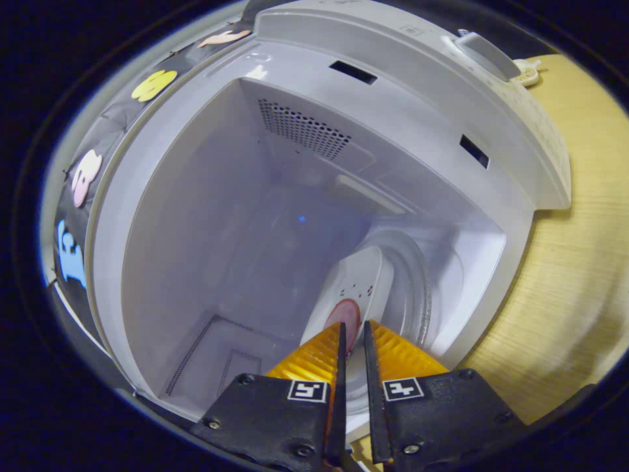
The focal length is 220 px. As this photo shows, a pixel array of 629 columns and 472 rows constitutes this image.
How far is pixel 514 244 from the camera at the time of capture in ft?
0.284

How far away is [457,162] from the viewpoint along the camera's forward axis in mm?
81

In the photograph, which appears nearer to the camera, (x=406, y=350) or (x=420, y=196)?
(x=406, y=350)

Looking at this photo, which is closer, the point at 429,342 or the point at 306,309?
the point at 429,342

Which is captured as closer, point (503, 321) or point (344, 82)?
point (344, 82)

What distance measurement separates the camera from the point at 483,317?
90 mm

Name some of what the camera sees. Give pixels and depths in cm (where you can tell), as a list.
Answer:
- microwave (382, 99): 7.4 cm
- glass turntable (419, 288)
- table (593, 249)
- white plate (354, 288)

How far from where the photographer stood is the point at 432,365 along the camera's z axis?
71mm

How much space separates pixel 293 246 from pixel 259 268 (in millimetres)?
68

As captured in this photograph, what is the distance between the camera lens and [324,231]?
315mm

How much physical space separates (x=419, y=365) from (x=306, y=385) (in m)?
0.056

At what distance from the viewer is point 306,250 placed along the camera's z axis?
317 mm

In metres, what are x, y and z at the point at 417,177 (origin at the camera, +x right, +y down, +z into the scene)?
(0.053, -0.036, 0.097)

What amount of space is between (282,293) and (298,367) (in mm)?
244

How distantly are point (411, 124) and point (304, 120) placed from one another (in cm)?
5.6

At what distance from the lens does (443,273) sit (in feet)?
0.420

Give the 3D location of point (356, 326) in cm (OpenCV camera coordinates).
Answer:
(2.7, 7.1, 13.1)

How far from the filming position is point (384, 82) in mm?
71
